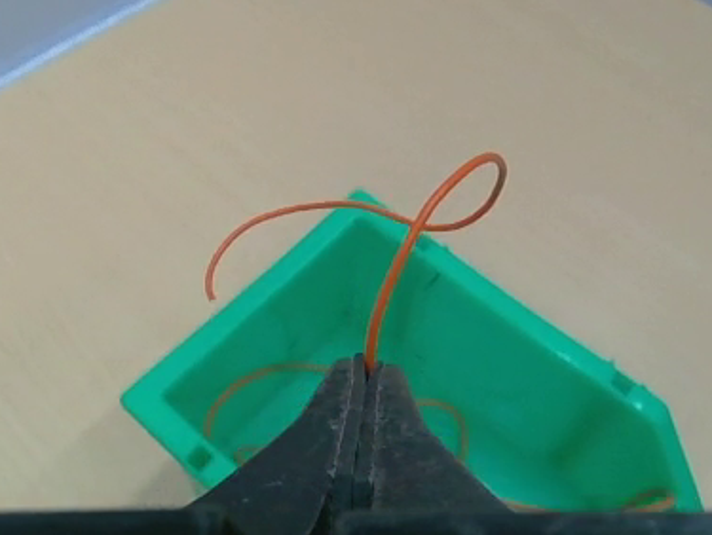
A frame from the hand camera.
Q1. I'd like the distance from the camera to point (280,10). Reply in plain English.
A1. The range from the camera to point (280,10) is 0.462 meters.

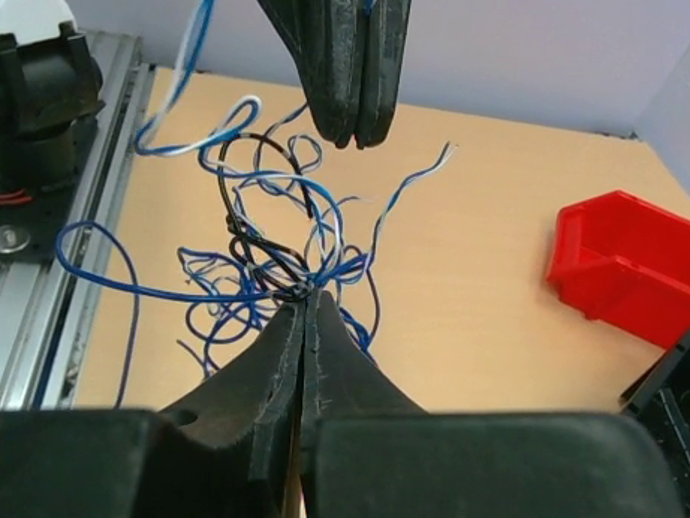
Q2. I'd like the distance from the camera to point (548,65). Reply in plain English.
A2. The range from the camera to point (548,65) is 0.820 meters.

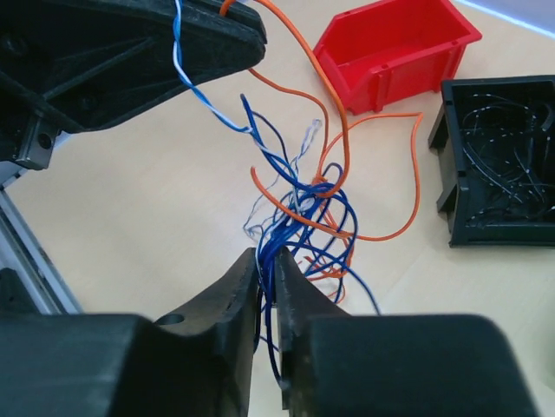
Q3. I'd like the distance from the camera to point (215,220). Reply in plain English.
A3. The range from the camera to point (215,220) is 0.436 meters.

